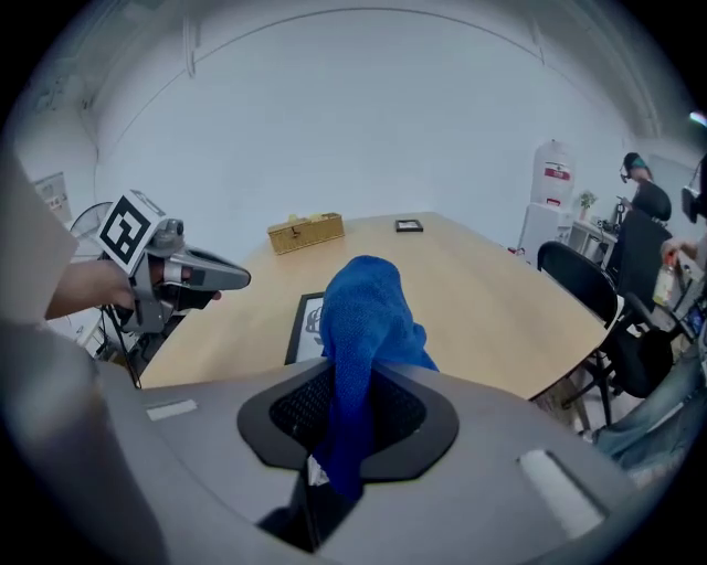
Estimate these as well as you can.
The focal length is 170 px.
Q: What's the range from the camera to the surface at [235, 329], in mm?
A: 300
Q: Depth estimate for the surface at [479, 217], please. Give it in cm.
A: 96
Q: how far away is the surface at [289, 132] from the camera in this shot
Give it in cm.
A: 71
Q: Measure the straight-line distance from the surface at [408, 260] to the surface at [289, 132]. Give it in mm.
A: 933
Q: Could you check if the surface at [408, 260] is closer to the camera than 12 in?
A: no
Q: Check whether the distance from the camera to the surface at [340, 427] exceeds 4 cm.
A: yes
